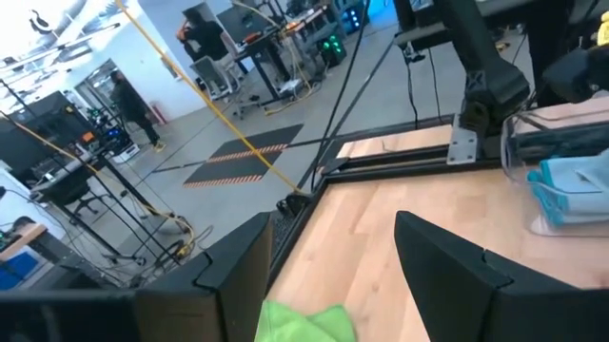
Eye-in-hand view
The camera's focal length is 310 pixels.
In this photo, the way the cloth located at x=286, y=327 must go, left or right, to reach the light blue towel located at x=586, y=199 is right.
In this shot, the vertical image direction of the cloth located at x=286, y=327 with respect to the light blue towel located at x=586, y=199 is down.
